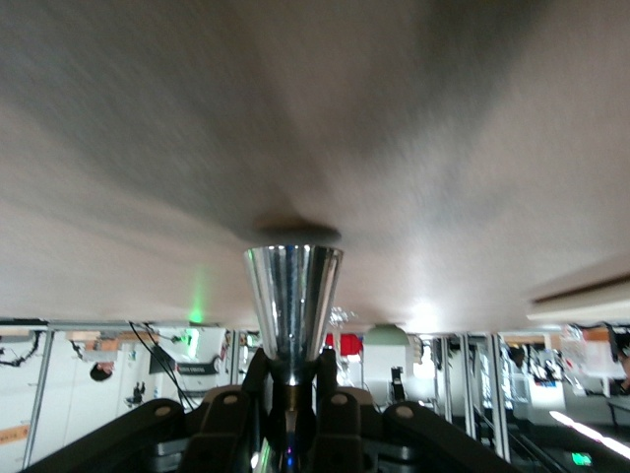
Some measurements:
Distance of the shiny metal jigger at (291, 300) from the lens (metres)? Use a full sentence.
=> The z-distance from the camera to the shiny metal jigger at (291, 300) is 0.131 m.
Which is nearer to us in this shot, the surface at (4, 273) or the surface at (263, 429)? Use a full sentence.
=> Of the surface at (4, 273) and the surface at (263, 429), the lower depth value goes to the surface at (263, 429).
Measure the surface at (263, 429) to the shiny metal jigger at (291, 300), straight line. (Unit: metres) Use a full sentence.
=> The distance of the surface at (263, 429) from the shiny metal jigger at (291, 300) is about 0.048 m.
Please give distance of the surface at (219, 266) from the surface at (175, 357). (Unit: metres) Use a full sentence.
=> The straight-line distance between the surface at (219, 266) and the surface at (175, 357) is 1.050 m.
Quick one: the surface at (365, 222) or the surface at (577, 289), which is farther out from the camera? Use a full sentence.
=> Out of the surface at (577, 289) and the surface at (365, 222), the one further from the camera is the surface at (577, 289).
